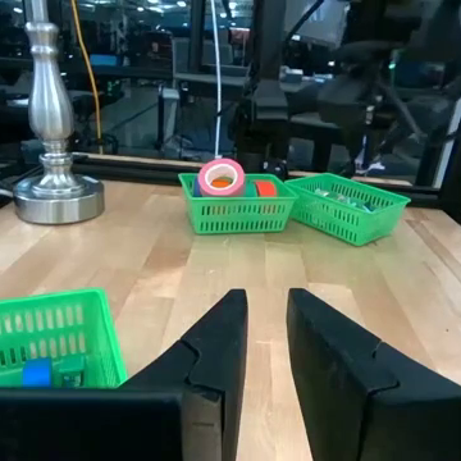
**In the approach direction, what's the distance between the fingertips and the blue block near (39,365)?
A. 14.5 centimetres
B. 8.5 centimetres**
A.

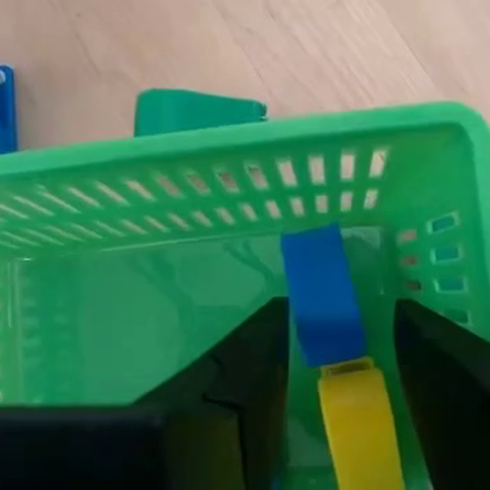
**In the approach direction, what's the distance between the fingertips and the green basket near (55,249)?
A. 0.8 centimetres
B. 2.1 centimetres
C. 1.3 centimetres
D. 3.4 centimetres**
D.

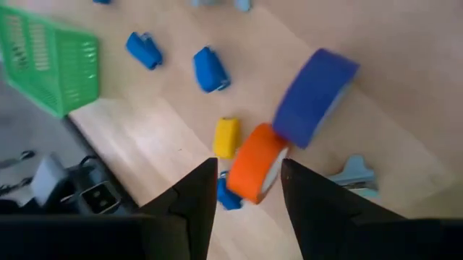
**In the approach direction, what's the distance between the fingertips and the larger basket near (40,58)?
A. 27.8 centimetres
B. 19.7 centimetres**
A.

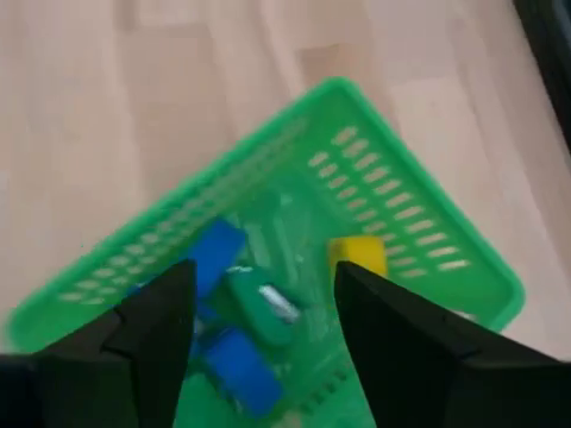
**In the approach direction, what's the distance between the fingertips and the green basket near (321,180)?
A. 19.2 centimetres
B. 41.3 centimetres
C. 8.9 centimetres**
C.

